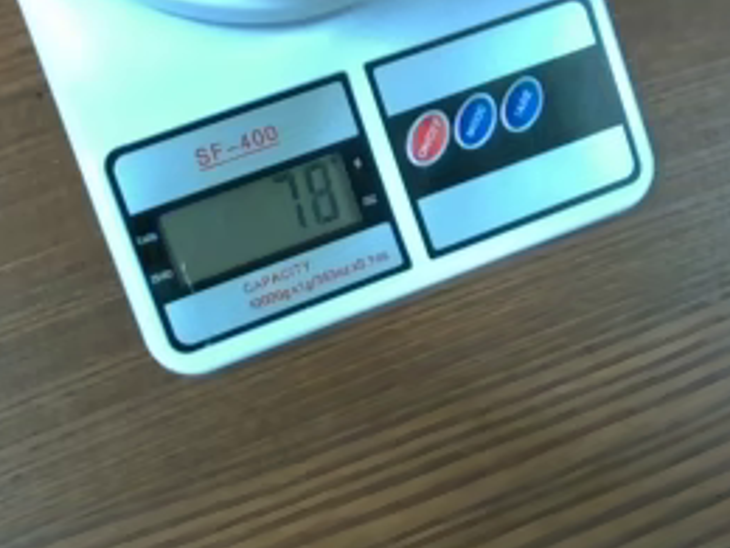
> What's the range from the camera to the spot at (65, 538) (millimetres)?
241
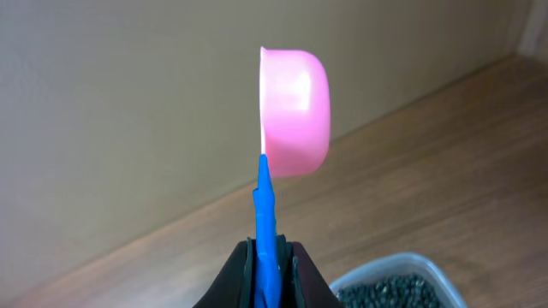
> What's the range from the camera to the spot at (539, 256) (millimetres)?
363
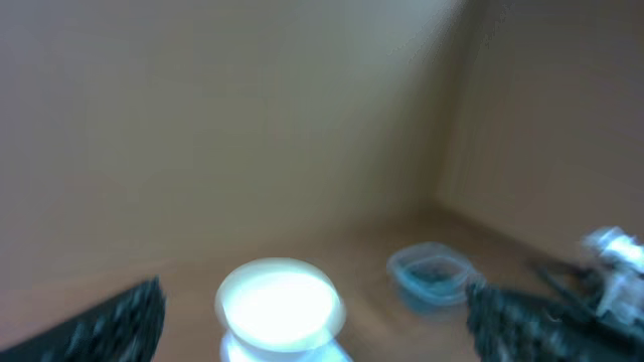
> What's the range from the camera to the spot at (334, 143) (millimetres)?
838
